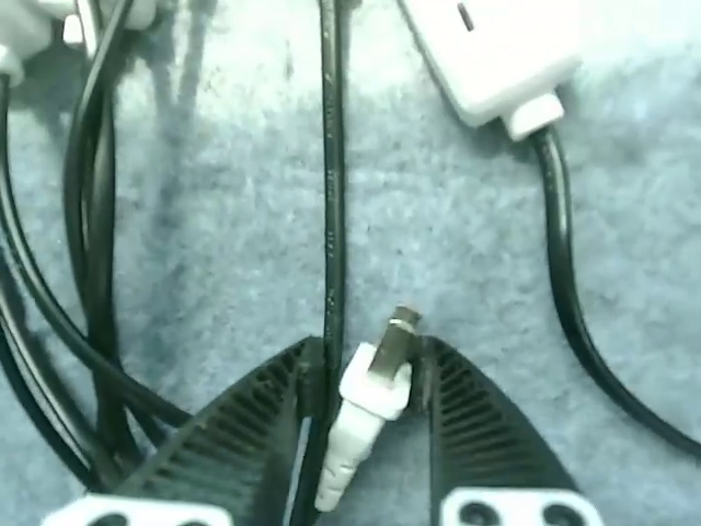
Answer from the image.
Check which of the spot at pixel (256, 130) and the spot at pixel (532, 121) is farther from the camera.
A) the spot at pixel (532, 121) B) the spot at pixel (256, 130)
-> B
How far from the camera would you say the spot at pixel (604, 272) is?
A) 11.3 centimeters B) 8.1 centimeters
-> A
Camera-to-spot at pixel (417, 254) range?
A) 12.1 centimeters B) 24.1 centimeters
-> A
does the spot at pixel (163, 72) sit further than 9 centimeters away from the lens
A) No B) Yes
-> B
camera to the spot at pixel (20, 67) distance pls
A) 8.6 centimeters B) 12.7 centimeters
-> B
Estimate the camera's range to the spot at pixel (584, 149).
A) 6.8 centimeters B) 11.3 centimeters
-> B
